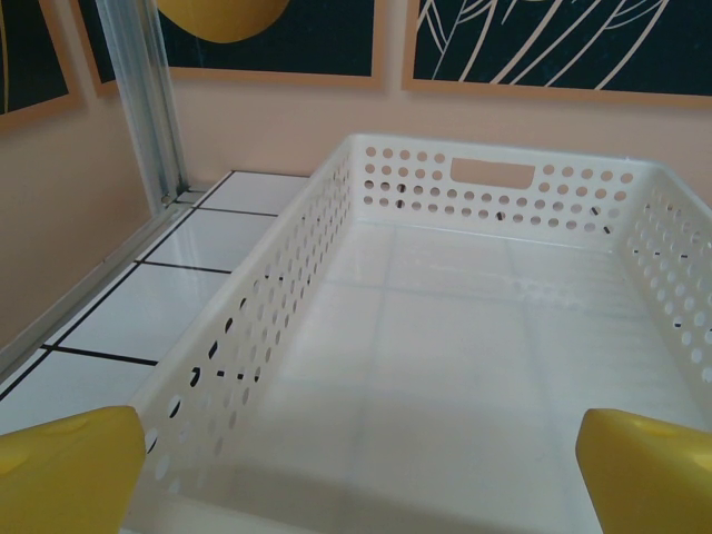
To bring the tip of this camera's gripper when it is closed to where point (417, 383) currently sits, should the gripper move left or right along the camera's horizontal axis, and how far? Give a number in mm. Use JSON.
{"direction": "right", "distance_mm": 35}

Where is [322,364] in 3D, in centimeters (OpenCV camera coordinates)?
(-1.9, 5.7, 26.4)

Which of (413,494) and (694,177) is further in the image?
(694,177)

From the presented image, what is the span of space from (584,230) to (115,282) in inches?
15.09

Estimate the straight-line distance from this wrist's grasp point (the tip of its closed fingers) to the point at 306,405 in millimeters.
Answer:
152

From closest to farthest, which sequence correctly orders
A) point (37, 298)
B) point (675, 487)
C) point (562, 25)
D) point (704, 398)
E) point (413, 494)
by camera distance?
point (675, 487), point (413, 494), point (704, 398), point (37, 298), point (562, 25)

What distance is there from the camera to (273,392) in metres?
0.244

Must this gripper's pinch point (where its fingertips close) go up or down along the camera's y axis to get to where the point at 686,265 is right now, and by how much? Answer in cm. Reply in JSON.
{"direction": "up", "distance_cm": 3.7}

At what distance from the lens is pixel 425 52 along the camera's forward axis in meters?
0.421

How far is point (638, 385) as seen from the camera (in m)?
0.253

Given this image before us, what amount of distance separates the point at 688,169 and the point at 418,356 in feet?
1.233

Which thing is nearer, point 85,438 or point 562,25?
point 85,438

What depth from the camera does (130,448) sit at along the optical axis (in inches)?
3.56

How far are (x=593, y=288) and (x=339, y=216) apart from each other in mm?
205

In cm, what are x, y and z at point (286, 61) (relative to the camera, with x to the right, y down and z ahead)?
(-6.8, -21.1, 44.4)

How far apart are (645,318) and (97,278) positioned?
41.7 centimetres

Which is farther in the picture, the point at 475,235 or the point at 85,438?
the point at 475,235

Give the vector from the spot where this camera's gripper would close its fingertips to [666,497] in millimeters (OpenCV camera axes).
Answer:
(49, 2, -24)

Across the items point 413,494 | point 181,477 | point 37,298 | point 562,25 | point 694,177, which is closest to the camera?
point 181,477

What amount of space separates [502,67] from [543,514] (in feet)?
1.250

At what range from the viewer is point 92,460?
78 millimetres

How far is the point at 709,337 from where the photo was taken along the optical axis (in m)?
0.247

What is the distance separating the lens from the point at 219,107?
1.573 feet

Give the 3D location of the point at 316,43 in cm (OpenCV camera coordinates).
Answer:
(-3.7, -22.2, 43.1)

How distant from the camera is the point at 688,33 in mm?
382

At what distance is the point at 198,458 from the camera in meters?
0.181
